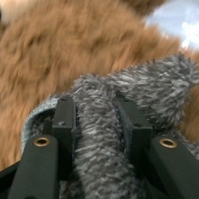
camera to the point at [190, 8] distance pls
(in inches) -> It's 13.7 inches away.
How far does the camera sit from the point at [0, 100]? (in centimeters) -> I'd say 14.8 centimeters.
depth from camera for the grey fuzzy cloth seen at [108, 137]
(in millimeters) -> Estimated at 79 millimeters.
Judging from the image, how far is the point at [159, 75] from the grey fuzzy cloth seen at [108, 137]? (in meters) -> About 0.050 meters.
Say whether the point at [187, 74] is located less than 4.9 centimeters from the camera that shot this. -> nope
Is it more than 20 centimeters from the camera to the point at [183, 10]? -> yep
